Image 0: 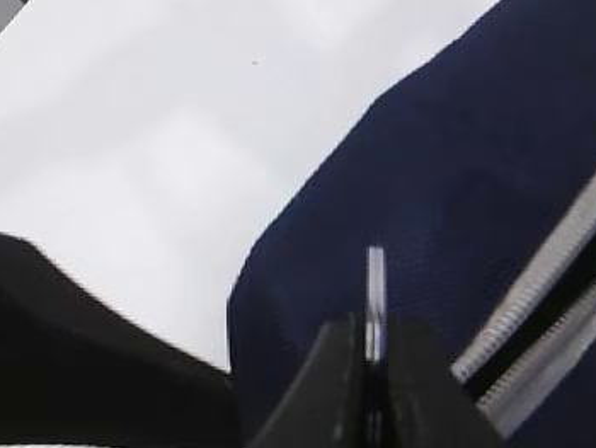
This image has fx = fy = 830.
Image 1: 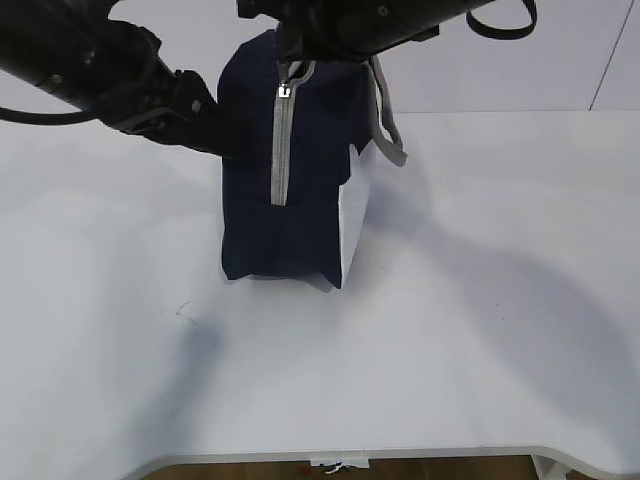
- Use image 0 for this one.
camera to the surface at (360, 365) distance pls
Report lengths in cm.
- 10.1 cm
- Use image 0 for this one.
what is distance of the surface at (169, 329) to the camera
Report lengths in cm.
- 47.9 cm
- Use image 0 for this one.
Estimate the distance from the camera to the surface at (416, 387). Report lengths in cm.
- 9.5 cm
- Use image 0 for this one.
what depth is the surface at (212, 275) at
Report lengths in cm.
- 48.9 cm
